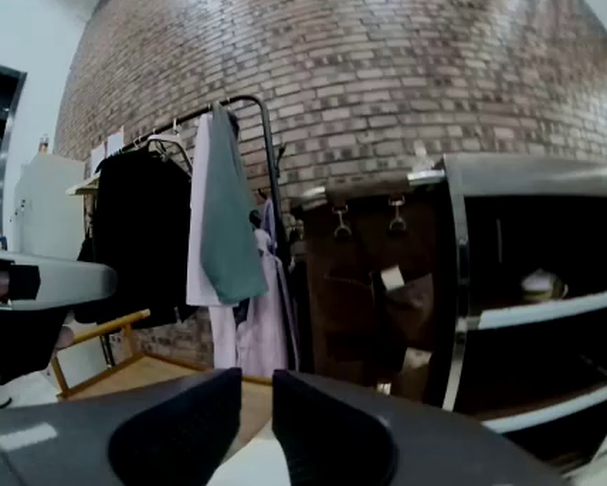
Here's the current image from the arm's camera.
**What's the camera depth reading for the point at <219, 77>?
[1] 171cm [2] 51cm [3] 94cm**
[3] 94cm

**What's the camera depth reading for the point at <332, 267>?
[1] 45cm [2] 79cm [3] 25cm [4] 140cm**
[1] 45cm

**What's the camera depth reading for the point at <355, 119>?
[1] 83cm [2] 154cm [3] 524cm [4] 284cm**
[1] 83cm

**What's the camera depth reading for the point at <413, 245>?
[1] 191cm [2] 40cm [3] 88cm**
[2] 40cm

